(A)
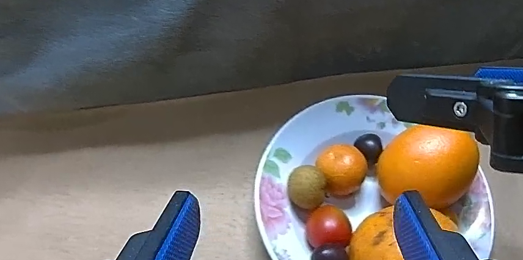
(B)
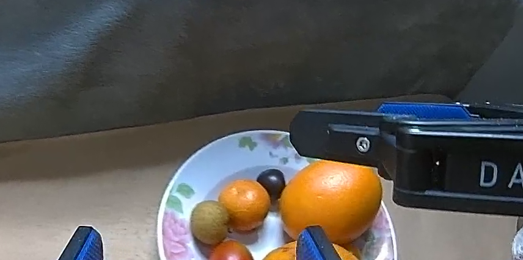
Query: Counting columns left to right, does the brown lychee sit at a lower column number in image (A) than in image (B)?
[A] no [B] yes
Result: [A] no
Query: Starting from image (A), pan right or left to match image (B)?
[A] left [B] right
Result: [B] right
